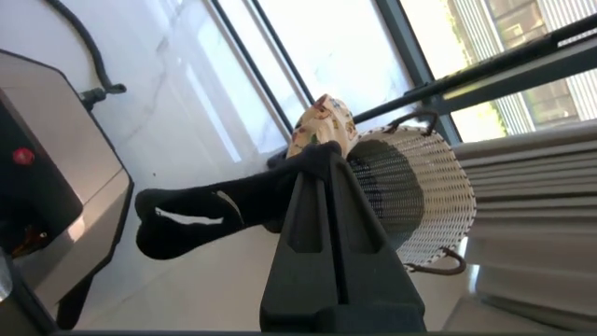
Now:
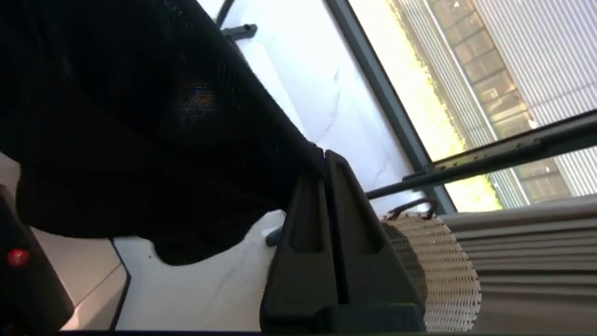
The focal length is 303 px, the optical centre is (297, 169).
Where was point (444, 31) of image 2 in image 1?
out of view
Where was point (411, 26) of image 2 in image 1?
out of view
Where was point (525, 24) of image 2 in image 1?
out of view
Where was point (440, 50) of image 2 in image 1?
out of view
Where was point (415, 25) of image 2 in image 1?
out of view
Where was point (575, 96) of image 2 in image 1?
out of view
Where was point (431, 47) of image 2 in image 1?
out of view
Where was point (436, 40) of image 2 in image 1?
out of view
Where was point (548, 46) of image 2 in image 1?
out of view
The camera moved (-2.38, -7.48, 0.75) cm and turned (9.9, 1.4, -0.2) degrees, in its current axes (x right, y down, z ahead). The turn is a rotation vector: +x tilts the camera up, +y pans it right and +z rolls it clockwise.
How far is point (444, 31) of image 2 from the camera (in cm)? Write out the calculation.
Match in image 1: out of view, so can't triangulate
Depth ≈ 194.5 cm
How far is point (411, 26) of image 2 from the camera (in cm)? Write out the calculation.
Match in image 1: out of view, so can't triangulate
Depth ≈ 204.5 cm
